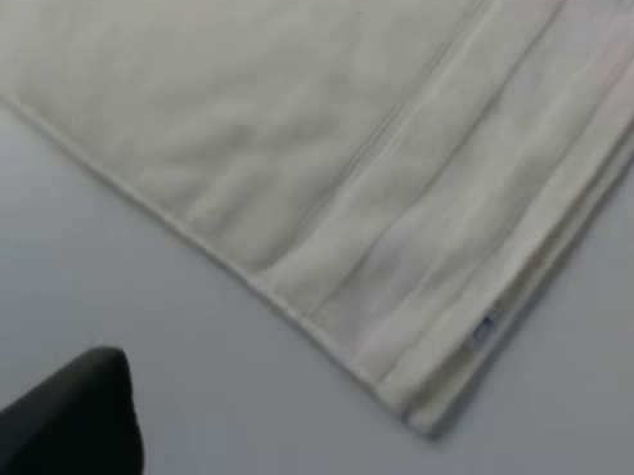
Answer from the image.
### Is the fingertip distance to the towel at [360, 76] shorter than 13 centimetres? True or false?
false

